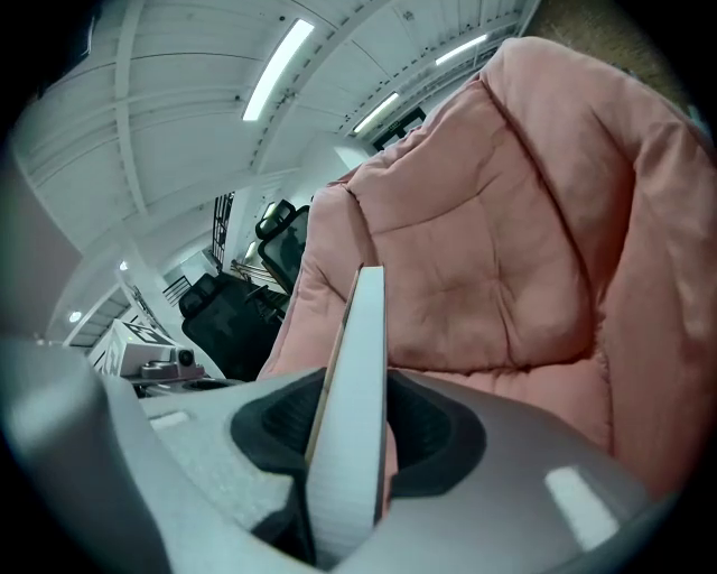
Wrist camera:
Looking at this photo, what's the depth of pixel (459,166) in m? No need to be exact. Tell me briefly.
Around 0.22 metres.

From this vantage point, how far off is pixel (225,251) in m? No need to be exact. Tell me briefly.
About 4.55 metres.

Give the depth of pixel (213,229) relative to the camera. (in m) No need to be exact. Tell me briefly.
Roughly 4.09 metres.

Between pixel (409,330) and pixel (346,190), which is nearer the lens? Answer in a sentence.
That's pixel (409,330).

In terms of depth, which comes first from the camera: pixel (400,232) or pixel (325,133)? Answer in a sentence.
The closer one is pixel (400,232).

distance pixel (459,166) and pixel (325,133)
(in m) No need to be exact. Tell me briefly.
Approximately 4.06 metres.

